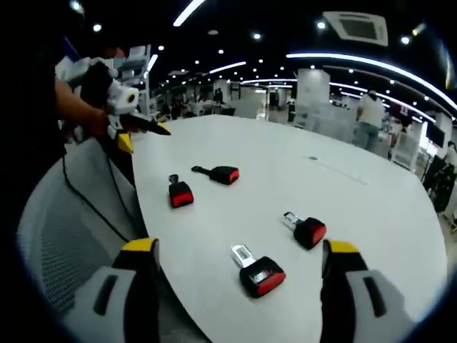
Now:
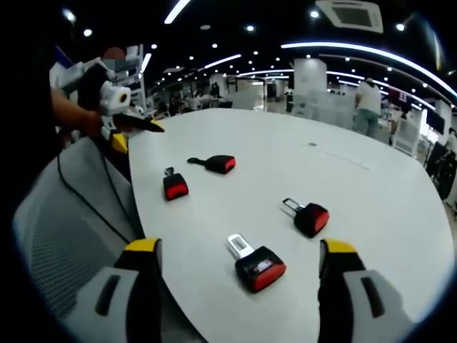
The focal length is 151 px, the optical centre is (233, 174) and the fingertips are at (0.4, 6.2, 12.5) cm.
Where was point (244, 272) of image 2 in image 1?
[248, 279]
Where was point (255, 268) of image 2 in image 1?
[258, 276]
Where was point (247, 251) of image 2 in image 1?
[250, 260]
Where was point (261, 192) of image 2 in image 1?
[263, 204]
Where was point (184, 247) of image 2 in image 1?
[190, 255]
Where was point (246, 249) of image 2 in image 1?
[249, 258]
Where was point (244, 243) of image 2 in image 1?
[248, 253]
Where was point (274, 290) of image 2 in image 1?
[275, 296]
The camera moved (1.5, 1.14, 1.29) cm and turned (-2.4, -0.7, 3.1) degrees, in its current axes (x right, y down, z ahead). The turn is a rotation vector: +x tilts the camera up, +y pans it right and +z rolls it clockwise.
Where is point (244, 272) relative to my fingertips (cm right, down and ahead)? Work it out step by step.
In image 1: (248, 279)
Lens distortion: too large to triangulate
Depth by eye ≈ 14.5 cm
Right of the camera ≈ 1.3 cm
Down from the camera ≈ 11.2 cm
Offset = (right, down, depth) - fingertips = (1.3, 11.2, 14.5) - (0.4, 6.2, 12.5) = (0.9, 5.0, 2.0) cm
Between the fingers? no
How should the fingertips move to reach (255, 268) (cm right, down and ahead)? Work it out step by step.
In image 1: (258, 276)
Lens distortion: too large to triangulate
Depth by eye ≈ 14.5 cm
Right of the camera ≈ 2.5 cm
Down from the camera ≈ 10.7 cm
Offset = (right, down, depth) - fingertips = (2.5, 10.7, 14.5) - (0.4, 6.2, 12.5) = (2.1, 4.5, 2.0) cm
Between the fingers? no
